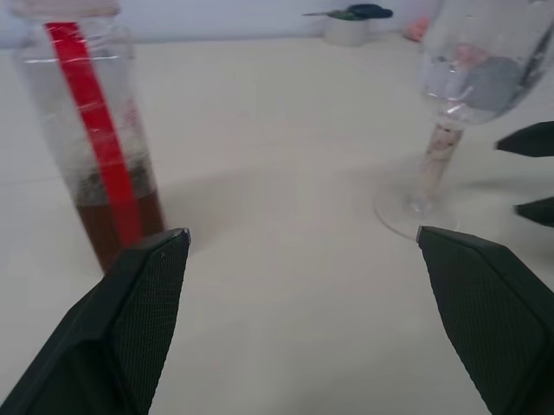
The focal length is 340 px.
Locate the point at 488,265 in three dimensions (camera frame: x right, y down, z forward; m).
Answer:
(0.044, 0.012, 0.071)

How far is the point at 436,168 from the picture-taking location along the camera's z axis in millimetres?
242

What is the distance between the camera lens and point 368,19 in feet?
2.071

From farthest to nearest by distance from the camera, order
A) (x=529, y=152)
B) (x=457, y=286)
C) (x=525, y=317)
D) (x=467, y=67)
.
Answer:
(x=529, y=152) → (x=467, y=67) → (x=457, y=286) → (x=525, y=317)

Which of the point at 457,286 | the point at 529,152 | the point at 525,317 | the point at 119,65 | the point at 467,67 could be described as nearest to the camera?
the point at 525,317

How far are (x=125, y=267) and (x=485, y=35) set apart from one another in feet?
0.663

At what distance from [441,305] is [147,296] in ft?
0.239

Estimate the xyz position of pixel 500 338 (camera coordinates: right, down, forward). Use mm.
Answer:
(44, 26, 66)

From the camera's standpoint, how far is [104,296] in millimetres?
62

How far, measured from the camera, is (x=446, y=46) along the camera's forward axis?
18.8cm

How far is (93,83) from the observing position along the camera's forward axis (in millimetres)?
143

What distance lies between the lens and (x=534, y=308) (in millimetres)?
60

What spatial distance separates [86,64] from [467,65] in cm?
18.9

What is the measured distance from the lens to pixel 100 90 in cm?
14.6

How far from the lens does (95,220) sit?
0.593ft

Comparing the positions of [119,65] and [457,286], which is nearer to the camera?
[457,286]

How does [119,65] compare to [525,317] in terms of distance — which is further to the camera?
[119,65]

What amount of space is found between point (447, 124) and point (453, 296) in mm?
166

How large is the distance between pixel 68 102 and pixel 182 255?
0.097m

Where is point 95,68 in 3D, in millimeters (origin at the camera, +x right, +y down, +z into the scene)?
(-76, -59, 141)

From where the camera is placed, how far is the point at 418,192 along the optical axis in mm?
271

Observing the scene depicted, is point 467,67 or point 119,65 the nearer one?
point 119,65

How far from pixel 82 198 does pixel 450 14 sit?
0.217 meters
